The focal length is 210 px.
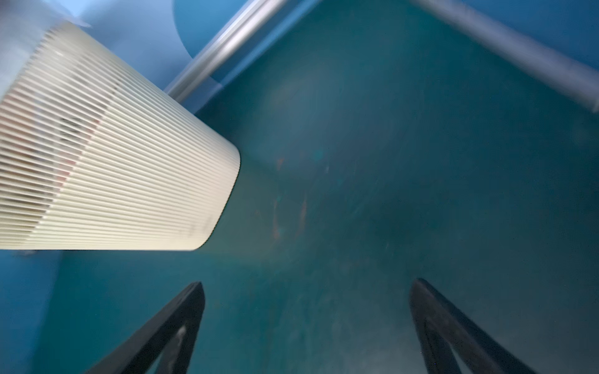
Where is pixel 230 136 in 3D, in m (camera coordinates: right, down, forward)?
(-0.145, -0.069, 0.435)

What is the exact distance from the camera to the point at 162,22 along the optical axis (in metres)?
0.398

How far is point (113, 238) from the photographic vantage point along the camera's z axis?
25.3cm

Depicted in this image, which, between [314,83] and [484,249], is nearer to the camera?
[484,249]

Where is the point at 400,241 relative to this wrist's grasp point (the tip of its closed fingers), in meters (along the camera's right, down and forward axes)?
(0.105, 0.017, 0.125)

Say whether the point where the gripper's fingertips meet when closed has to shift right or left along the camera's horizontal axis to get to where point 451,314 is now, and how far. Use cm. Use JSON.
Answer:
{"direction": "right", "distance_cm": 5.2}

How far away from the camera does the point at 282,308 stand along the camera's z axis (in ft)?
0.841

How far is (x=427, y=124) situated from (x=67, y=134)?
1.216ft

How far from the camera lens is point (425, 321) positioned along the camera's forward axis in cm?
8.4

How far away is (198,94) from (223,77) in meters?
0.074

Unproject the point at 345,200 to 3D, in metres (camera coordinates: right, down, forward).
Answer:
(0.056, 0.034, 0.263)

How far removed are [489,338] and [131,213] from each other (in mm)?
325

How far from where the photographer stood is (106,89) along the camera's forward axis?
0.218 m

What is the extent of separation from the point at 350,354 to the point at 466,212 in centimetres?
17.1

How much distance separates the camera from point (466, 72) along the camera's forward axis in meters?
0.243

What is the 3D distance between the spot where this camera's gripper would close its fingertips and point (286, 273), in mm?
190

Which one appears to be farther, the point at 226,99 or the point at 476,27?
the point at 226,99

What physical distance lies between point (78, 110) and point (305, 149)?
0.830ft

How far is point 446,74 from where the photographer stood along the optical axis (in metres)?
0.254

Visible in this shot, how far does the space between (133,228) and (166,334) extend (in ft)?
0.828

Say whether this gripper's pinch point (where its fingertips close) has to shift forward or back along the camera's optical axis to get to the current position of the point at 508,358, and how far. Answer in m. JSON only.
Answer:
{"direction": "back", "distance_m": 0.038}

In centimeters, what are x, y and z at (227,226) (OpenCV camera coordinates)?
(-12.2, 8.5, 34.9)

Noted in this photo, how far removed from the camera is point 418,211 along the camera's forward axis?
0.720 ft

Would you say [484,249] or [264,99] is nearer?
[484,249]

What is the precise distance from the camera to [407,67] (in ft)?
0.933

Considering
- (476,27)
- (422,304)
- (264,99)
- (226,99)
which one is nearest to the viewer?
(422,304)

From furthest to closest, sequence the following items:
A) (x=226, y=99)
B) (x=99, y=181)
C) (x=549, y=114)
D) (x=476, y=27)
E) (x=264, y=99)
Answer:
(x=226, y=99)
(x=264, y=99)
(x=476, y=27)
(x=99, y=181)
(x=549, y=114)
